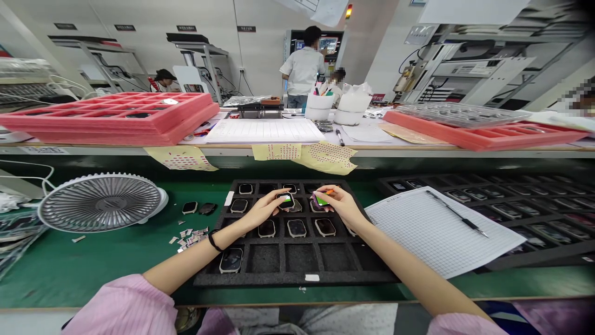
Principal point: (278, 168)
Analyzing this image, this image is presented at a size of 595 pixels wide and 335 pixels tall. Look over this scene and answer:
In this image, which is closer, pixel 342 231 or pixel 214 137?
pixel 342 231

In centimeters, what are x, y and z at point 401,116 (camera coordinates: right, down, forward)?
(42.1, -23.6, 50.8)

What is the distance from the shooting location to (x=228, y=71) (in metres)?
2.517

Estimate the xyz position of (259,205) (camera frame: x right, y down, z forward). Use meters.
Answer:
(-0.041, 0.103, 0.310)

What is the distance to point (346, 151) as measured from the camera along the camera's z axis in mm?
386

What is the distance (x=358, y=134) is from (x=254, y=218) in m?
0.404

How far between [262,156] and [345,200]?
0.239 m

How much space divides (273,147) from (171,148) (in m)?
0.252

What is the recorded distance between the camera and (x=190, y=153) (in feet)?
1.256

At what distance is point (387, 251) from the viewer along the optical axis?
26.2cm

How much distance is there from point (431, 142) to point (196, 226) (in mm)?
694

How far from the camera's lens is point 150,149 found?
0.370m

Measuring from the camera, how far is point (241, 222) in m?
0.283

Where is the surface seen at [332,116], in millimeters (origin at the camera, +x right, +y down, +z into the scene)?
(209, -267, 572)

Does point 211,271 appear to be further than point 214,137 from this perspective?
No

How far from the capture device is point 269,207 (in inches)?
11.93

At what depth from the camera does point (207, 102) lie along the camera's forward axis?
1.698 feet

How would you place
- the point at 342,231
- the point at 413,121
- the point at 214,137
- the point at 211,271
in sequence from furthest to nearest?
1. the point at 413,121
2. the point at 214,137
3. the point at 342,231
4. the point at 211,271

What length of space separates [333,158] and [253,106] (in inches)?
14.27

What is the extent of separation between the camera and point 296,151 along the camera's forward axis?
0.379 m

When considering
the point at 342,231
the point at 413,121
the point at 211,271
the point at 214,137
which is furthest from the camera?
the point at 413,121

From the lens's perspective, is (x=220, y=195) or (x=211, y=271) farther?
(x=220, y=195)

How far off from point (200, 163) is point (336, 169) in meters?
0.392
